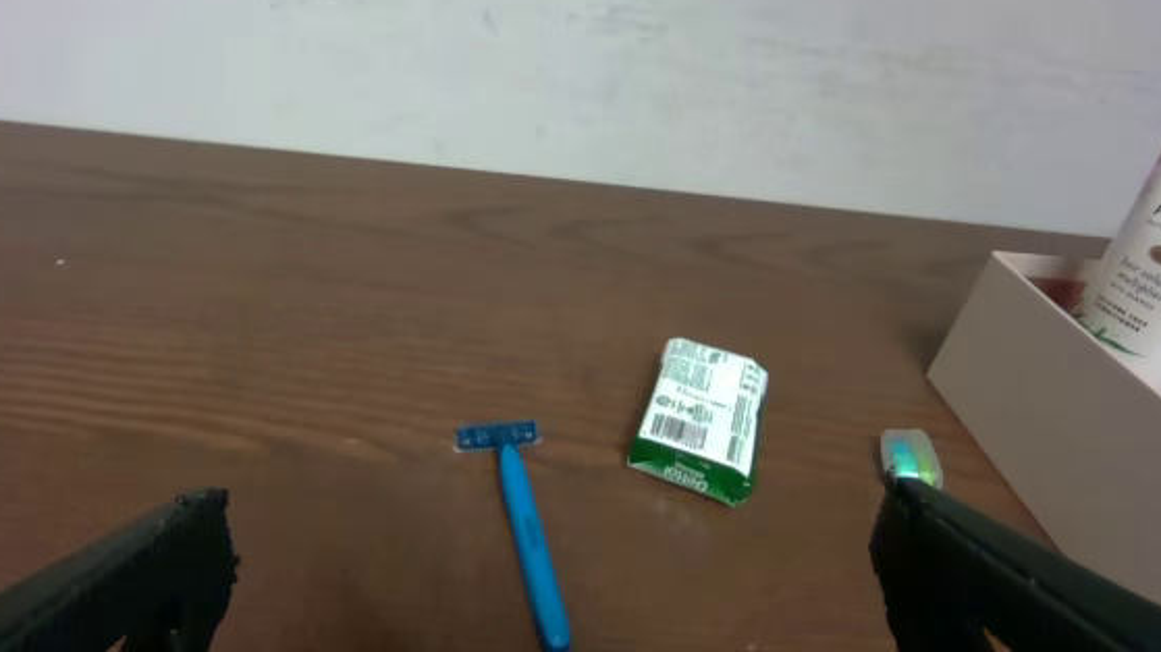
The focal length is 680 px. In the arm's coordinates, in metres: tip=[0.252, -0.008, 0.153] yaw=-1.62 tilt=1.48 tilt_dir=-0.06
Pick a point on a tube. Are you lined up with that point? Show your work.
Tube: at (1139, 308)
Spot straight below the gripper: below the picture
Gap right in the picture ≈ 0.282 m
Gap up in the picture ≈ 0.191 m
Picture right, in the arm's axes = (cos(yaw), sin(yaw)) = (cos(-1.62), sin(-1.62)) = (-0.049, -0.999)
Picture up, in the arm's axes = (-sin(yaw), cos(yaw)) = (0.999, -0.049)
Move = gap right * picture right + gap up * picture up = 0.282 * (-0.049, -0.999) + 0.191 * (0.999, -0.049) = (0.177, -0.291) m
Goal = tip + move = (0.252, -0.008) + (0.177, -0.291) = (0.429, -0.299) m
Distance to move = sqrt(0.177^2 + (-0.291)^2) = 0.341 m
Lined up (within 0.02 m)? 0.341 >= 0.02, so no
